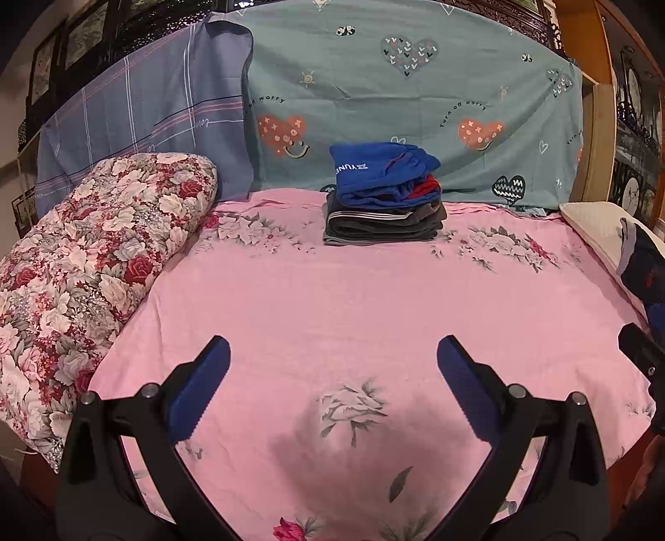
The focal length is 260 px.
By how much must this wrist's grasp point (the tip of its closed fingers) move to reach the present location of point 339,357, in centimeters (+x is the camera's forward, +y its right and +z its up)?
(18.4, 0.9, -8.4)

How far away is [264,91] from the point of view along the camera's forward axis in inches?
23.04

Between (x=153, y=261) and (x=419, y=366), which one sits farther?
(x=153, y=261)

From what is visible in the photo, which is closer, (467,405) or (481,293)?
(467,405)

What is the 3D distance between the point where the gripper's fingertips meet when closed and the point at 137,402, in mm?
98

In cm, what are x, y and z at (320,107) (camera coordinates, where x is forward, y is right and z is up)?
(61.4, -3.3, 43.4)

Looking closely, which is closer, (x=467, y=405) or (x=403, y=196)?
(x=467, y=405)

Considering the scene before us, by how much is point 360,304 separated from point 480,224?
18.06 inches

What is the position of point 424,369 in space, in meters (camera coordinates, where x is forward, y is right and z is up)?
(0.289, 0.116, -0.132)

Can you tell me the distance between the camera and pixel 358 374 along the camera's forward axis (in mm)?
290

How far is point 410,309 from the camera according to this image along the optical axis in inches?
15.18

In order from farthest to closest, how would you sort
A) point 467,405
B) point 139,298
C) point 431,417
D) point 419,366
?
point 139,298
point 419,366
point 431,417
point 467,405

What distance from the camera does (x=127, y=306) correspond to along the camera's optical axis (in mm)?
347

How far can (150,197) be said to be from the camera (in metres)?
0.486

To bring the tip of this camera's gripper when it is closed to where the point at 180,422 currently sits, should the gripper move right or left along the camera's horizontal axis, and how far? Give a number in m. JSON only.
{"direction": "left", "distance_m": 0.048}

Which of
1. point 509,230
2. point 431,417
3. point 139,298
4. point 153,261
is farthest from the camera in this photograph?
point 509,230

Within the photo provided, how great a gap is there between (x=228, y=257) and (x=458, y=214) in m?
0.610

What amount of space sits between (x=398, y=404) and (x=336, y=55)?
0.779 meters

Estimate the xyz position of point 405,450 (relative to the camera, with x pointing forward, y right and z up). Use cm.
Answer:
(20.0, 7.3, -18.6)

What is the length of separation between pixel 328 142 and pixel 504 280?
0.573 metres

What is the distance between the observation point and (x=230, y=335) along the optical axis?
1.131 ft

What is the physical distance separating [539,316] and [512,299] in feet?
0.214

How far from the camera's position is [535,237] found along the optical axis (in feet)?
1.901

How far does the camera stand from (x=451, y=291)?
0.413 meters

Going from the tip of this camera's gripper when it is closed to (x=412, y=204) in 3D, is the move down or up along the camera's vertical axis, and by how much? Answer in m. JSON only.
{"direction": "up", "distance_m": 0.149}

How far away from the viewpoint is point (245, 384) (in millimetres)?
275

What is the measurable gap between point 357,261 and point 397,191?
0.507 feet
